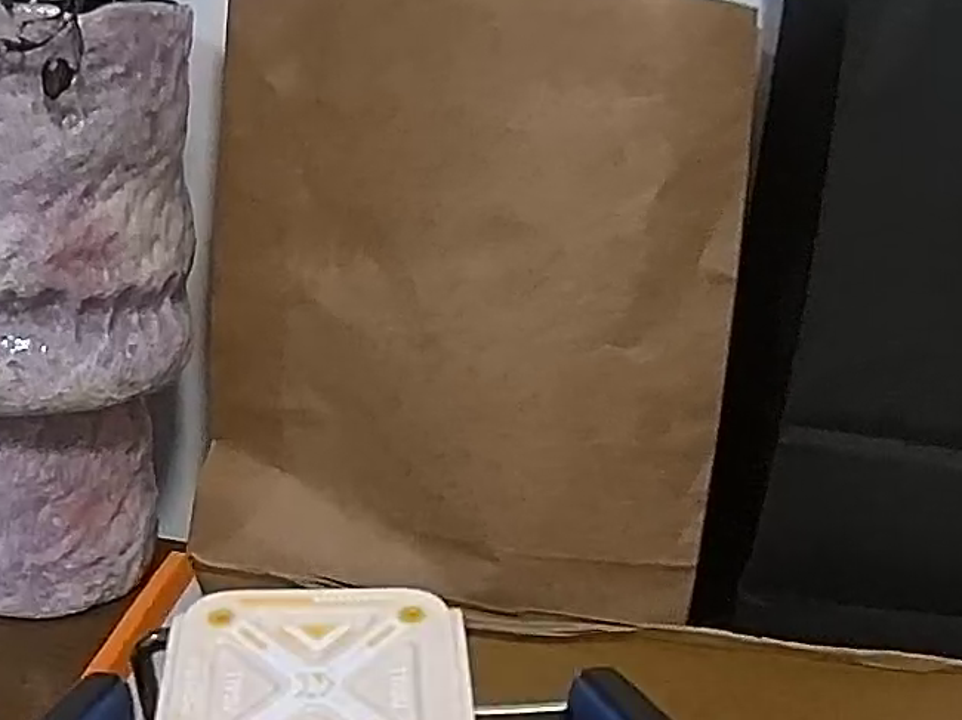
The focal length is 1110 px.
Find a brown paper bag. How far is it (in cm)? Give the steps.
Position in the image: (478, 210)
Opposite edges: (219, 162), (743, 207)
Size in the image = √((743 - 219)² + (207 - 162)²) = 526 px
Physical size ≈ 20.4 cm
Distance = focal length · physical size / size in the image = 1110 · 20.4 / 526 = 43.0 cm
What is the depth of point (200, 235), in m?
0.46
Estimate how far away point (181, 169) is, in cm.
41.2
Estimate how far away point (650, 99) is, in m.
0.38
